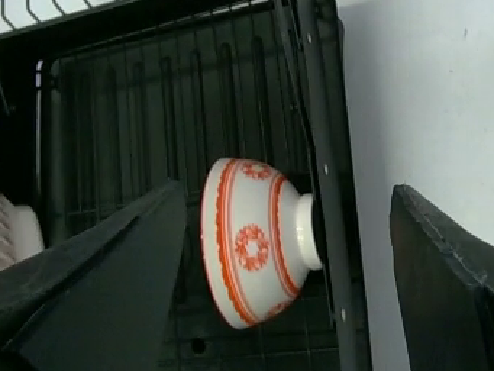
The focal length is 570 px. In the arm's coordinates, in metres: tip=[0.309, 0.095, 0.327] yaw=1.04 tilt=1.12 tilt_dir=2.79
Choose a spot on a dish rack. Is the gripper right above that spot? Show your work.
Dish rack: pixel (139, 13)
Spot straight below the gripper: (444, 231)
Gap right in the picture ~ -0.206 m
Gap up in the picture ~ 0.163 m
Picture right, in the arm's axes = (cos(yaw), sin(yaw)) = (cos(1.04), sin(1.04)) = (0.506, 0.862)
Picture up, in the arm's axes = (-sin(yaw), cos(yaw)) = (-0.862, 0.506)
Move = gap right * picture right + gap up * picture up = -0.206 * (0.506, 0.862) + 0.163 * (-0.862, 0.506) = (-0.245, -0.095) m
Target = tip + move = (0.309, 0.095) + (-0.245, -0.095) = (0.064, 0.000) m
Distance to move = sqrt((-0.245)**2 + (-0.095)**2) = 0.263 m
Lined up (within 0.02 m)? 0.263 >= 0.02, so no
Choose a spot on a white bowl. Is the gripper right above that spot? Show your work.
White bowl: pixel (255, 228)
Spot straight below the gripper: (444, 231)
Gap right in the picture ~ -0.092 m
Gap up in the picture ~ -0.001 m
Picture right, in the arm's axes = (cos(yaw), sin(yaw)) = (cos(1.04), sin(1.04)) = (0.506, 0.862)
Picture up, in the arm's axes = (-sin(yaw), cos(yaw)) = (-0.862, 0.506)
Move = gap right * picture right + gap up * picture up = -0.092 * (0.506, 0.862) + (-0.001) * (-0.862, 0.506) = (-0.046, -0.080) m
Target = tip + move = (0.309, 0.095) + (-0.046, -0.080) = (0.263, 0.015) m
Distance to move = sqrt((-0.046)**2 + (-0.080)**2) = 0.092 m
Lined up (within 0.02 m)? 0.092 >= 0.02, so no
